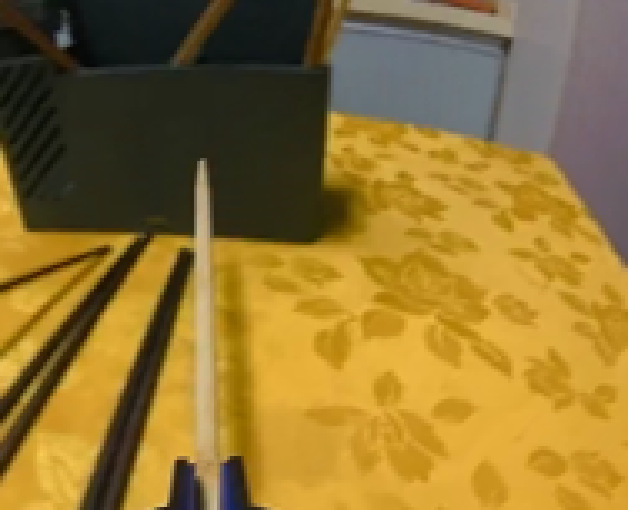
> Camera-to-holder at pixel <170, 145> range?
around 28.2 cm
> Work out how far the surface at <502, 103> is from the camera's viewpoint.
around 94.5 cm
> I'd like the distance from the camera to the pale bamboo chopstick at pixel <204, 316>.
around 16.4 cm
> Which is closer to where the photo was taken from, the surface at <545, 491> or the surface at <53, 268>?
the surface at <545, 491>
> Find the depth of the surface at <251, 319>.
around 25.8 cm
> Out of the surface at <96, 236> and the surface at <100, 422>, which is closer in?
the surface at <100, 422>
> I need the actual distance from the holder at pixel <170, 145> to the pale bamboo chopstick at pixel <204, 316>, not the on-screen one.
around 15.3 cm
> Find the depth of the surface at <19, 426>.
around 18.0 cm
